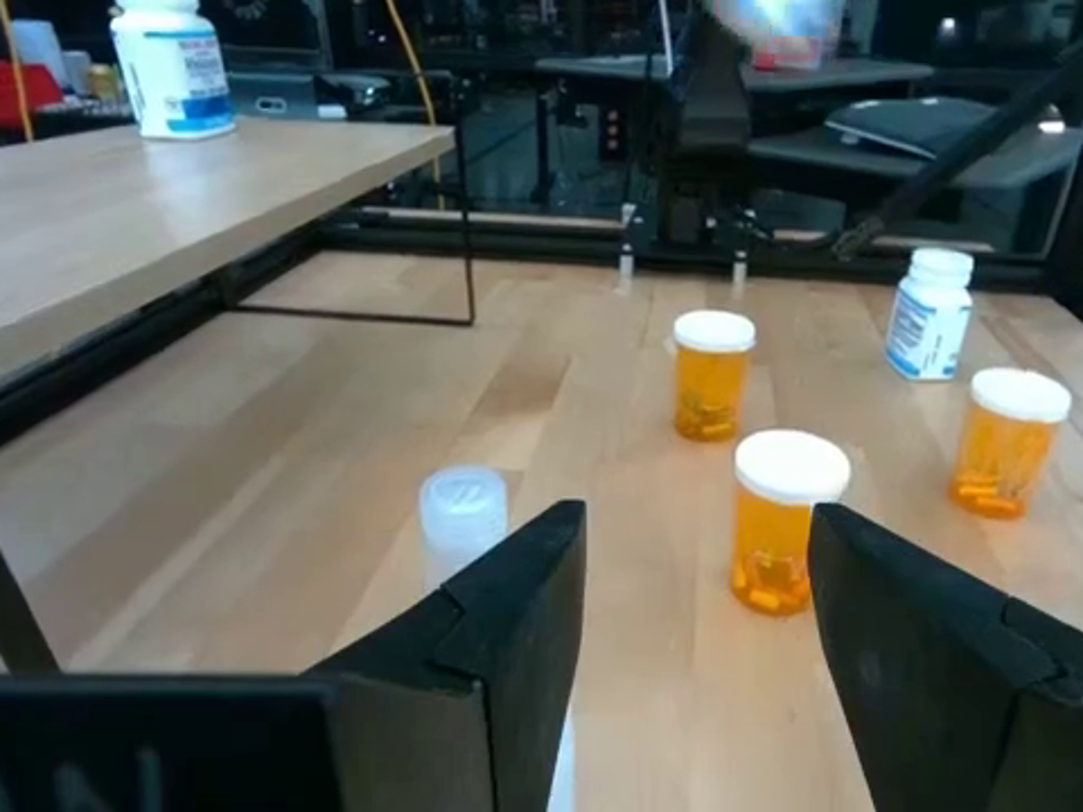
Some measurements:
> If the arm picks up objects in order from the left of the image to the right, which does it grab first, the white bottle @ <165, 41> or the orange bottle @ <1018, 398>?
Options: the white bottle | the orange bottle
the white bottle
> To give the orange bottle @ <1018, 398> more sideways clearance from the white bottle @ <165, 41>, which way should the orange bottle @ <1018, 398> be slid in the image, left or right?
Options: left | right
right
